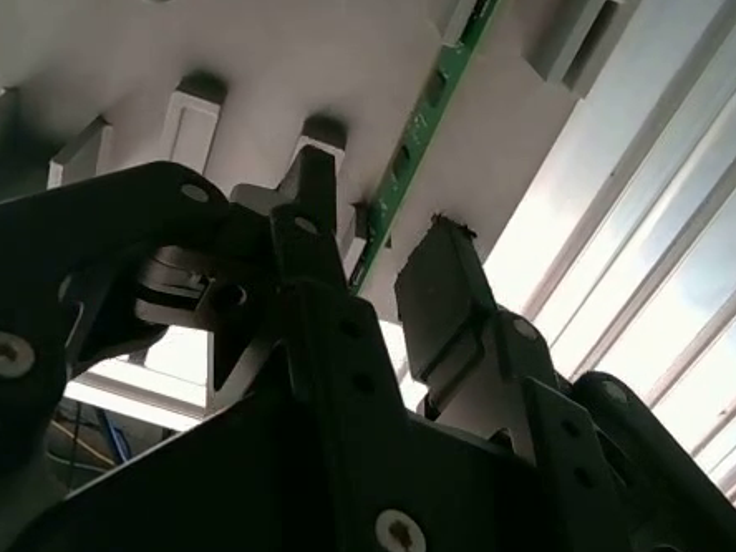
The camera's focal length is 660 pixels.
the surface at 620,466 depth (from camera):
4.3 inches
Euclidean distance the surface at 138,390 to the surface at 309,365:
10.7 inches
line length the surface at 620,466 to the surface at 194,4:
7.5 inches
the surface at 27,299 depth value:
3.0 inches
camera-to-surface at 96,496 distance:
2.5 inches
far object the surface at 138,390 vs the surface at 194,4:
the surface at 138,390
